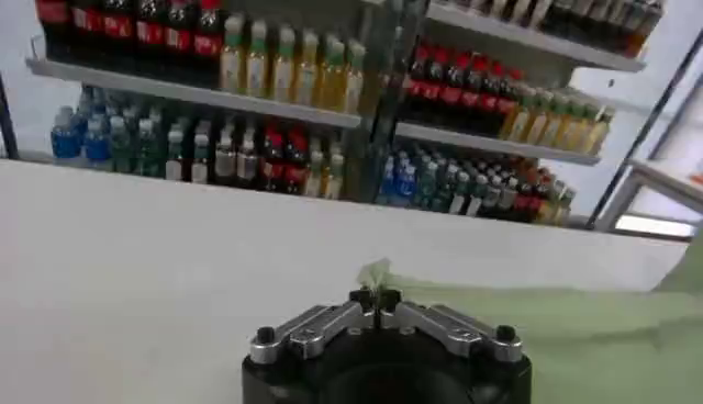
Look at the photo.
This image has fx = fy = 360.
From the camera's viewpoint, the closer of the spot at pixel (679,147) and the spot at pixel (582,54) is the spot at pixel (582,54).
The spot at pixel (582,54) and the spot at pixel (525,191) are 0.51 meters apart.
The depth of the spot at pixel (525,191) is 1.41 meters.
